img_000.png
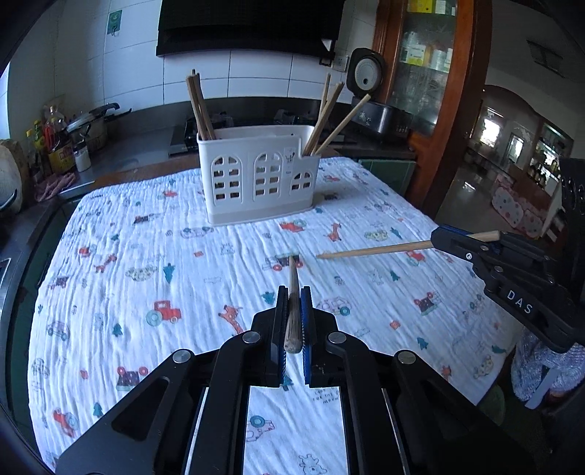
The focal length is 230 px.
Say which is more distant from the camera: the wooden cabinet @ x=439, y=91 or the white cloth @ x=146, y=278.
wooden cabinet
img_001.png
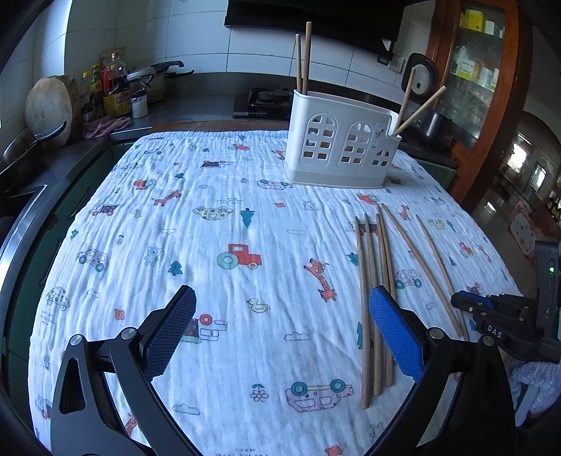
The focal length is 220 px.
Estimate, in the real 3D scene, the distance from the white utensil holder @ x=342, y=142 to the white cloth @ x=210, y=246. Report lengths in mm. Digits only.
237
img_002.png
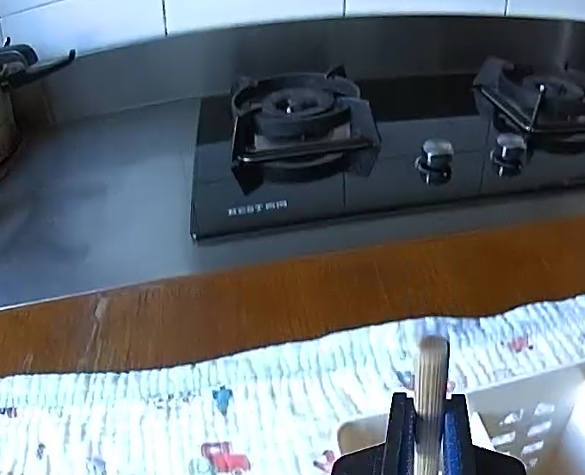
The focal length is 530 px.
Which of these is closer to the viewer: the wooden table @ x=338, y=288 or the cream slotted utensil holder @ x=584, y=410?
cream slotted utensil holder
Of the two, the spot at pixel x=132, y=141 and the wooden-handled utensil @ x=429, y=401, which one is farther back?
spot at pixel x=132, y=141
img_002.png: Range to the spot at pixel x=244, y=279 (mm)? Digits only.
521
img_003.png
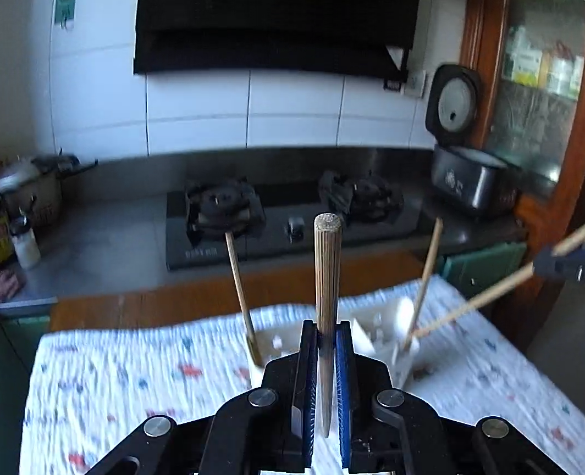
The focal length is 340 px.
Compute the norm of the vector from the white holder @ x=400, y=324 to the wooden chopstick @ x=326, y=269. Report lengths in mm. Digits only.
328
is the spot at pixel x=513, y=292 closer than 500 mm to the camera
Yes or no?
No.
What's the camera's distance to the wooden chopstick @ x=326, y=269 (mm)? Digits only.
108
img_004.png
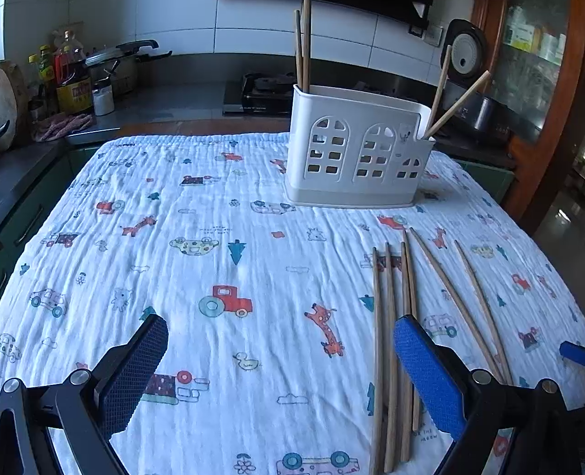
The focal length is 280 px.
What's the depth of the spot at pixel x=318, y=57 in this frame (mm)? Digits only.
1007
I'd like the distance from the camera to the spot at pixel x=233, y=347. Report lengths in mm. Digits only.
206
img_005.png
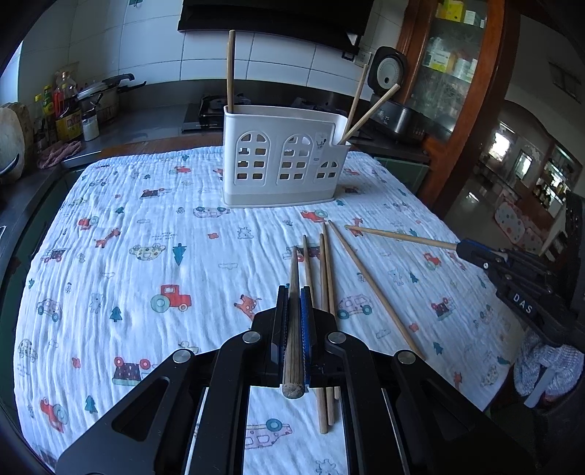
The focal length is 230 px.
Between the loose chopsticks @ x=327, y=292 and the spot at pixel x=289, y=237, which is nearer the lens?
loose chopsticks @ x=327, y=292
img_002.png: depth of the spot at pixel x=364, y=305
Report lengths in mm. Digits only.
476
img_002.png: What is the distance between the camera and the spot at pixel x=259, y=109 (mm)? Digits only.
751
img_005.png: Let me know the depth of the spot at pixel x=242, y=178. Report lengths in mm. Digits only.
308
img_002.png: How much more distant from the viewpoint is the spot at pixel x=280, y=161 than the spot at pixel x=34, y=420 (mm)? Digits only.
325
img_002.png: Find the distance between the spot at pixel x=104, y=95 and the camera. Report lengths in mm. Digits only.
938
